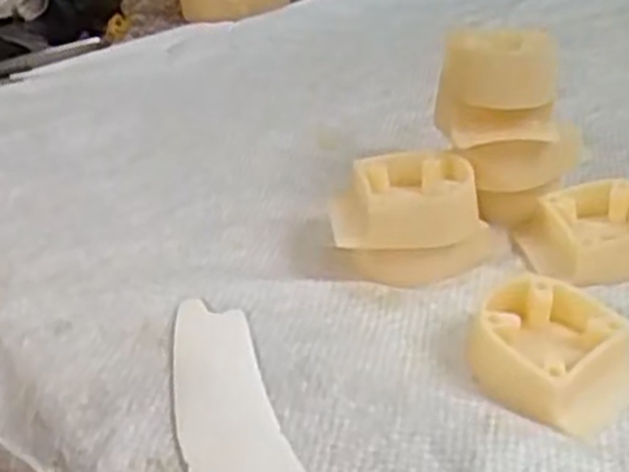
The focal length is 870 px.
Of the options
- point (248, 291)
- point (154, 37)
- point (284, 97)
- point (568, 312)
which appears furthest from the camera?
point (154, 37)

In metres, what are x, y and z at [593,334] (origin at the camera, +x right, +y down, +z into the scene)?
(0.102, 0.036, 0.317)

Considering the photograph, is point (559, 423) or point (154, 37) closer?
point (559, 423)

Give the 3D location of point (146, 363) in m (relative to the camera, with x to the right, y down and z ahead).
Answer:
(-0.064, 0.049, 0.337)

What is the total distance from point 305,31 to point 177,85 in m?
0.110

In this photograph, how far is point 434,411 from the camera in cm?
30.2

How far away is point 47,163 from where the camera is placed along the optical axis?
0.470 meters

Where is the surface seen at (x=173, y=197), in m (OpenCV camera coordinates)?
(-0.070, -0.019, 0.439)

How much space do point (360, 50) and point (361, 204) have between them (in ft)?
0.819

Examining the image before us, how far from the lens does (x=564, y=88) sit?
0.522 meters

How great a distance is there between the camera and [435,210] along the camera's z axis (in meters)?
0.355

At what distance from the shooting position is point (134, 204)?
0.439 meters

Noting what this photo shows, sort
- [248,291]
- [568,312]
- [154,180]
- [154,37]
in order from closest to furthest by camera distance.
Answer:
1. [568,312]
2. [248,291]
3. [154,180]
4. [154,37]

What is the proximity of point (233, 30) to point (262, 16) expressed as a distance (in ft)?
0.092

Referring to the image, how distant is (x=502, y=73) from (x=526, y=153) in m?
0.037

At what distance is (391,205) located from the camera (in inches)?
14.22

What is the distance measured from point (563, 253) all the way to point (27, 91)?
1.184 feet

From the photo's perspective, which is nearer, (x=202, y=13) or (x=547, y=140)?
(x=547, y=140)

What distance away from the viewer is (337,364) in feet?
1.063

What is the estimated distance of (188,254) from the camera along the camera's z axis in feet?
1.269

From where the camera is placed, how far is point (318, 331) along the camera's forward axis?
13.37 inches

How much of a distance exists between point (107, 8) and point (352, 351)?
0.432m

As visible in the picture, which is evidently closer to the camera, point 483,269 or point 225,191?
point 483,269
